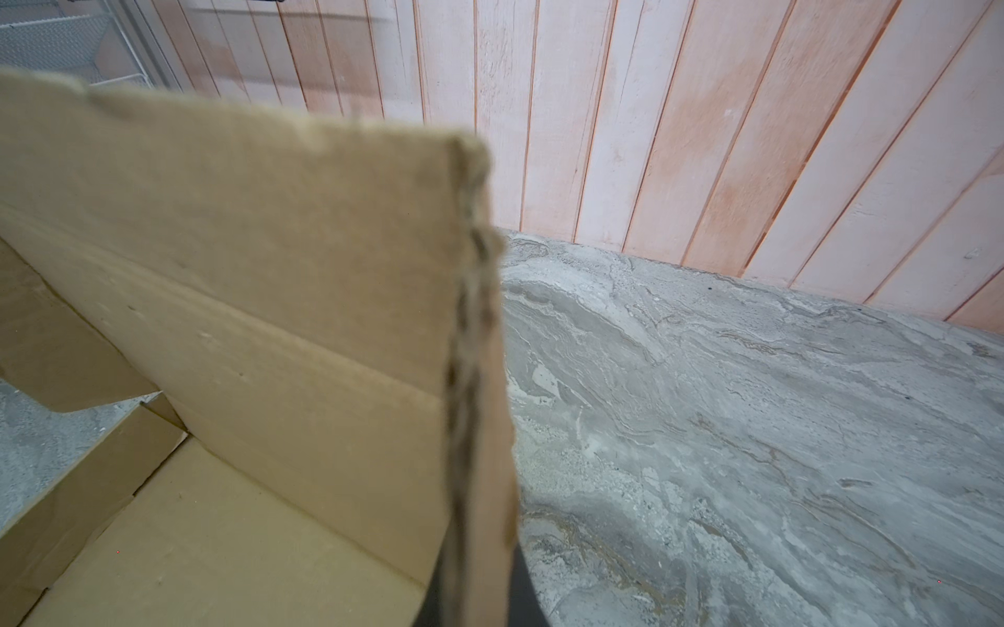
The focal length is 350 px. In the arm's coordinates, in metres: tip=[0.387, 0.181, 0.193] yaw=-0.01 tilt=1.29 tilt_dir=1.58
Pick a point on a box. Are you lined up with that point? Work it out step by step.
Box: pixel (305, 212)
Spot straight below the gripper: (488, 624)
Error right in the picture ≈ -0.020 m
Error up in the picture ≈ 0.011 m
Picture right, in the arm's axes = (cos(yaw), sin(yaw)) = (cos(-0.01), sin(-0.01)) = (1.000, -0.010)
Picture up, in the arm's axes = (-sin(yaw), cos(yaw)) = (0.010, 1.000)
Move = error right · picture right + error up · picture up = -0.020 · (1.000, -0.010) + 0.011 · (0.010, 1.000) = (-0.020, 0.011) m
New position = tip + move = (0.387, 0.181) + (-0.020, 0.011) = (0.367, 0.192) m
Length of the move = √((-0.020)² + 0.011²) = 0.023 m
Lined up (within 0.02 m)? 0.023 ≥ 0.02, so no
